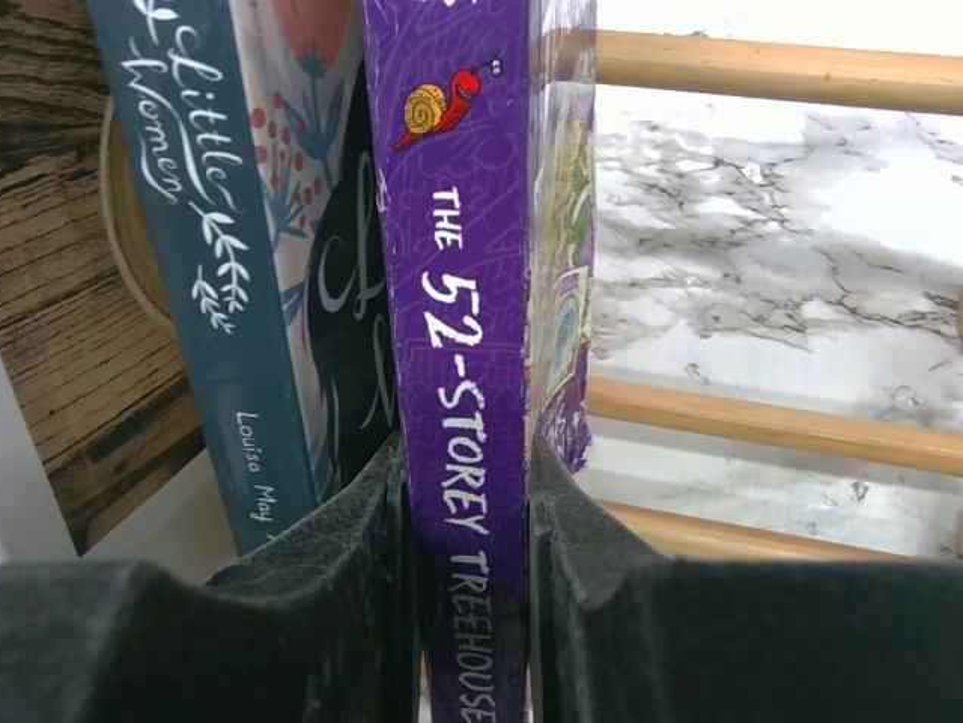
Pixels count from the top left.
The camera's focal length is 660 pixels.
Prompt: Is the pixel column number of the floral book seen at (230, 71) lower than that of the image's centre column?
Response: yes

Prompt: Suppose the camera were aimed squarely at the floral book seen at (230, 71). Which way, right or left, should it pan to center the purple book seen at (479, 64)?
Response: right

